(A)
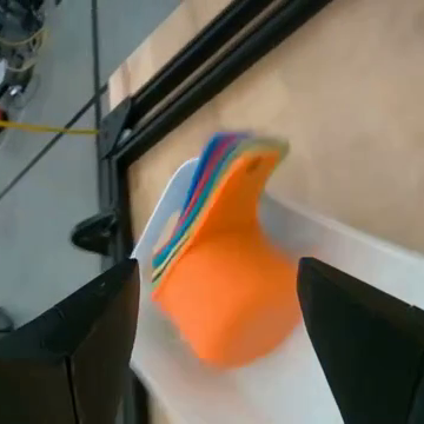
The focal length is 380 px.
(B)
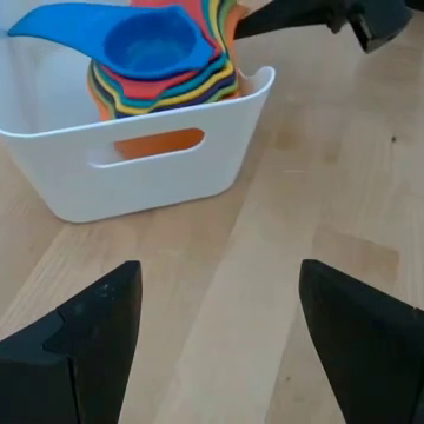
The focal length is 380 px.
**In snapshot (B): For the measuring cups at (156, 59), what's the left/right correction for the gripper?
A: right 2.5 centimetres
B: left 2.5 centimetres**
B

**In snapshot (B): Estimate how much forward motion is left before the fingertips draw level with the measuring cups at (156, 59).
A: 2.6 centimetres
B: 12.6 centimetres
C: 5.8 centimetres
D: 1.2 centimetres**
B

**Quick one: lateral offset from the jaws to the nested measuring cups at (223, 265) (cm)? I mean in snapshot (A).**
Right 1.2 centimetres

